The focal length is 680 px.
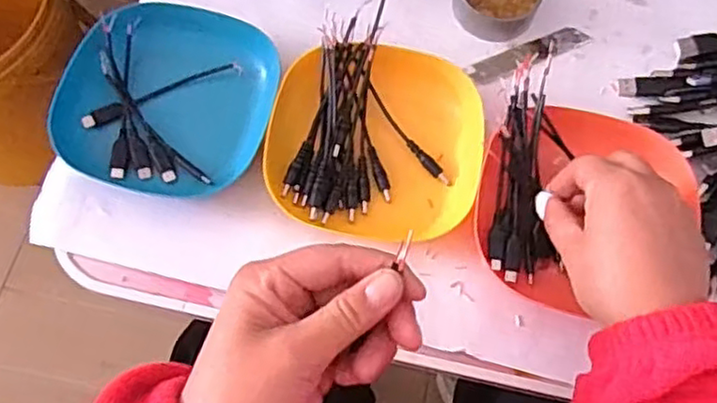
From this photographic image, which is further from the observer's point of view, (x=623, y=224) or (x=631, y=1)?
(x=631, y=1)

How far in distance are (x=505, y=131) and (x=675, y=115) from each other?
136 mm

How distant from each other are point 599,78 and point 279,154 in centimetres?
24.6

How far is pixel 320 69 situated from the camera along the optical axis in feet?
1.52

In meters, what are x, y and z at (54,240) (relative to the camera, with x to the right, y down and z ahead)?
(-0.199, 0.024, 0.447)

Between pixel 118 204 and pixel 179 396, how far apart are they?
0.19m

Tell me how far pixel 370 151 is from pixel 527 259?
0.12 metres

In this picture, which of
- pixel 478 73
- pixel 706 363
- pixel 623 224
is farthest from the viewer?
pixel 478 73

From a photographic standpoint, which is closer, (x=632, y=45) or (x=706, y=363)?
(x=706, y=363)

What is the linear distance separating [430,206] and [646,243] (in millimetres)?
149

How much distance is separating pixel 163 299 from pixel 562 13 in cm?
35.9

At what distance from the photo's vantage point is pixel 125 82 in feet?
1.55

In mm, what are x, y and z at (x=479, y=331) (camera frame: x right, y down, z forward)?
(75, 79, 427)

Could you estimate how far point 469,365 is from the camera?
426mm

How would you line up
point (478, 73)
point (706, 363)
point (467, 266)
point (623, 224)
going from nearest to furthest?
point (706, 363)
point (623, 224)
point (467, 266)
point (478, 73)

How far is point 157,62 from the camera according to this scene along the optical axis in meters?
0.48

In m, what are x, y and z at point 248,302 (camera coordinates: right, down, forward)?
(-0.050, 0.045, 0.313)

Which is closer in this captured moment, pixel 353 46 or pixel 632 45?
pixel 353 46

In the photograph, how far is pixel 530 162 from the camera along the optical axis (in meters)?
0.45

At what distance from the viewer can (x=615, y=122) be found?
1.553 ft

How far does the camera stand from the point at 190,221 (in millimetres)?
453

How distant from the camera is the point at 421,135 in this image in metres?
0.47

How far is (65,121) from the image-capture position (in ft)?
1.47
